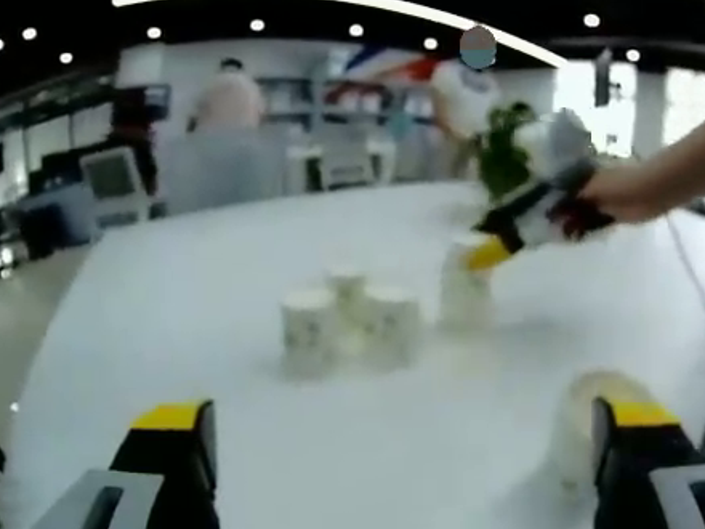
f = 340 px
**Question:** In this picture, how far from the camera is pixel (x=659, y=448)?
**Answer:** 5.4 cm or so.

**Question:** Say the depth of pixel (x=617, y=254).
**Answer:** 62.5 cm, roughly.

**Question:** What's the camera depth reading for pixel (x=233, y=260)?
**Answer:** Roughly 64.0 cm from the viewpoint.

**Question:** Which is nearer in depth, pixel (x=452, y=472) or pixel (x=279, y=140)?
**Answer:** Going with pixel (x=452, y=472).

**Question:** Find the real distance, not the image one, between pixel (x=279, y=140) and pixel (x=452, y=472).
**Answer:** Roughly 110.8 cm.

